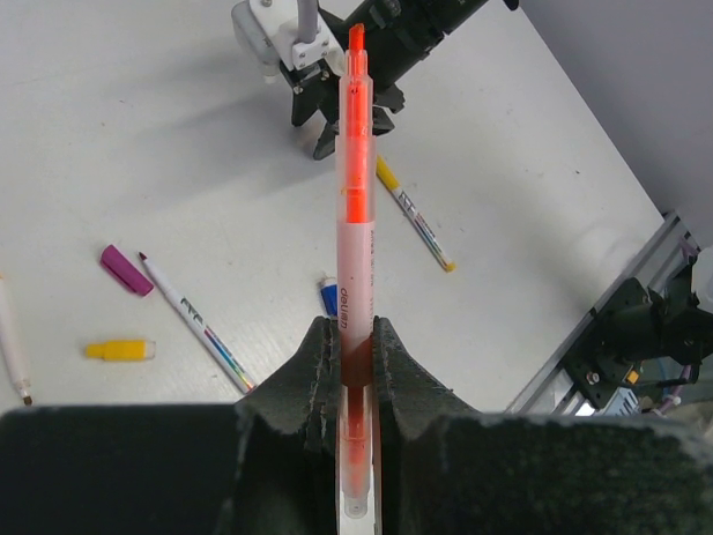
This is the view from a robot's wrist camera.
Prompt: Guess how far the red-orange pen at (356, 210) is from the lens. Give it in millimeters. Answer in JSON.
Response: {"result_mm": 114}

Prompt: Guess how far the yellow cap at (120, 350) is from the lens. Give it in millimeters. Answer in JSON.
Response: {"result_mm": 299}

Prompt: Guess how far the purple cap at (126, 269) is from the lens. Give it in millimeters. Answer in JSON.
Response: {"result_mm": 318}

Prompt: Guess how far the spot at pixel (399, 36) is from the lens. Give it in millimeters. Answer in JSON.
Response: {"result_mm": 310}

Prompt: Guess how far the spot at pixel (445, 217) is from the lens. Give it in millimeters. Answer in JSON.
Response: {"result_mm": 481}

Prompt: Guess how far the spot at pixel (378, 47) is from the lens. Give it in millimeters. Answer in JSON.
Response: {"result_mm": 317}

